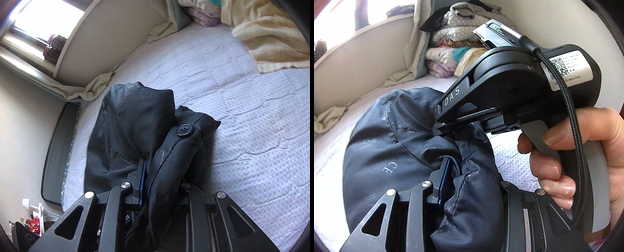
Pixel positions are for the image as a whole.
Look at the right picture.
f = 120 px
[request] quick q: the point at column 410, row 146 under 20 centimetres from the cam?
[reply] yes
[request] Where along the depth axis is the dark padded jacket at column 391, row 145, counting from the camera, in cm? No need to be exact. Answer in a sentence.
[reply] Along the camera's viewing axis, the dark padded jacket at column 391, row 145 is 13 centimetres out.
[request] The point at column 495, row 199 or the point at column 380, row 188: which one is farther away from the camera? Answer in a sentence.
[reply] Given the point at column 495, row 199 and the point at column 380, row 188, the farther one from the lens is the point at column 380, row 188.
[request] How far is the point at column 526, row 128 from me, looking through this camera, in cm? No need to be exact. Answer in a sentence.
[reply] Seen from the camera, the point at column 526, row 128 lies at a depth of 8 centimetres.
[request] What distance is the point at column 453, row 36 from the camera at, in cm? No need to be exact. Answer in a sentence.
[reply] The photo places the point at column 453, row 36 at a depth of 45 centimetres.
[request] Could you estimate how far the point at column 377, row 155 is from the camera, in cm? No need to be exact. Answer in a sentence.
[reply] The distance between the lens and the point at column 377, row 155 is 11 centimetres.
